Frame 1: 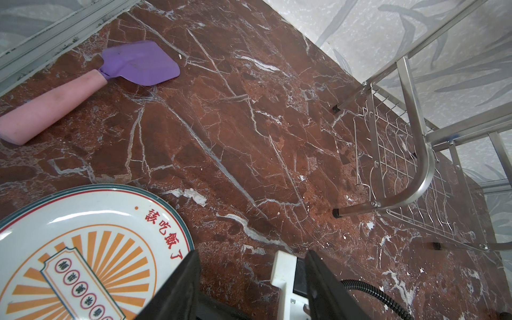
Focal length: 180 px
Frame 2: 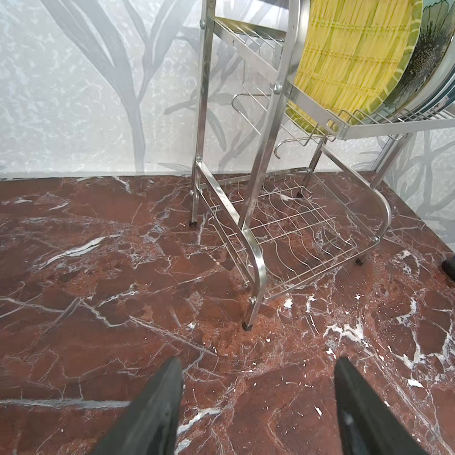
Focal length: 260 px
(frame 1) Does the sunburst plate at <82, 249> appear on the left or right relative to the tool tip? My answer: left.
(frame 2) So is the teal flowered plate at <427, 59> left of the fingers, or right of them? The teal flowered plate at <427, 59>? right.
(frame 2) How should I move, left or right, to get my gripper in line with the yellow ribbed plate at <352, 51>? It's right for the yellow ribbed plate at <352, 51>.
